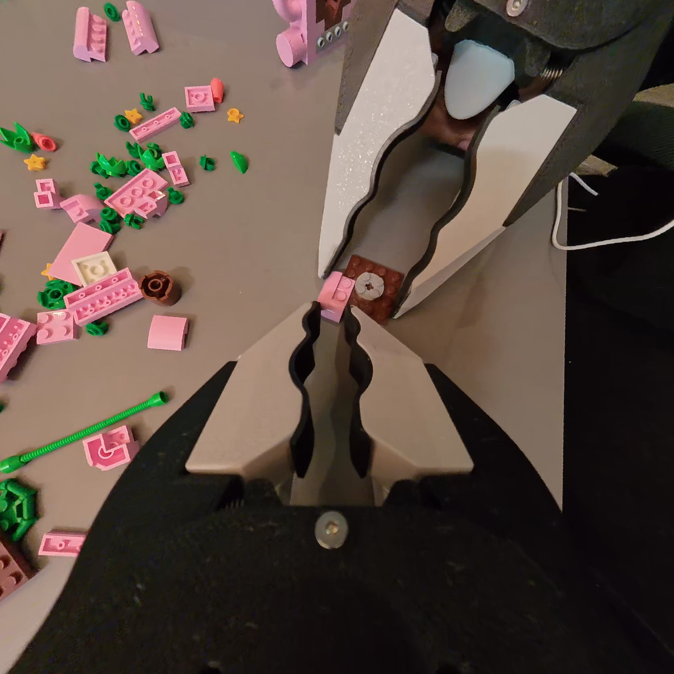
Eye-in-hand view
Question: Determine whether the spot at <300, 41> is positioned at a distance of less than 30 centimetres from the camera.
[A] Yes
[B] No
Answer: [A]

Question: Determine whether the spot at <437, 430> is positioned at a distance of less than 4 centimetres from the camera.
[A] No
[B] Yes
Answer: [A]

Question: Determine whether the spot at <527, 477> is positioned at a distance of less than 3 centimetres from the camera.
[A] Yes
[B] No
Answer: [B]

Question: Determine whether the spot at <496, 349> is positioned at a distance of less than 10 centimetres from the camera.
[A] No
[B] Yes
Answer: [A]

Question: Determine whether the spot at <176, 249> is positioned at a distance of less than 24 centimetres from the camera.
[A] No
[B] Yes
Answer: [B]

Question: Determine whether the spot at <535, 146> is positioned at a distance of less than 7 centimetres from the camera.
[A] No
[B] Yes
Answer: [A]

